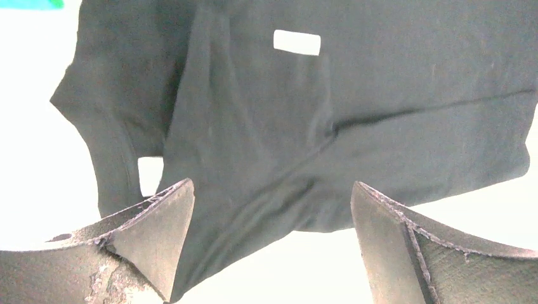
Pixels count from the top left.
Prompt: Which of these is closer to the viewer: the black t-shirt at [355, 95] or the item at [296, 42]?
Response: The item at [296, 42].

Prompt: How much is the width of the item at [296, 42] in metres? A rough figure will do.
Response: 0.02 m.

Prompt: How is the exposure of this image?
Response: Very bright, with a washed-out background.

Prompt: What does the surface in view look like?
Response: It is a plain, bright white surface.

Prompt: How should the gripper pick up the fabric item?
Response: Pinch an edge or fold and lift gently.

